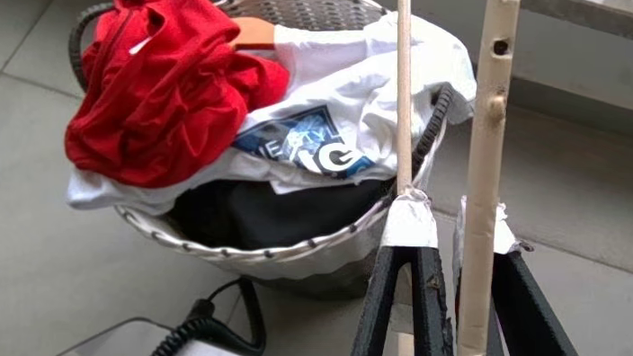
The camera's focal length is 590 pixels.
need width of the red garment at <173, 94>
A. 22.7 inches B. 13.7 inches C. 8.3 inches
C

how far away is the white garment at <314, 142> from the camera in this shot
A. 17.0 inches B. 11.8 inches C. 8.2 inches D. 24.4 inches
D

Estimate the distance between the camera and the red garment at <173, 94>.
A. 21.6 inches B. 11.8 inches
A

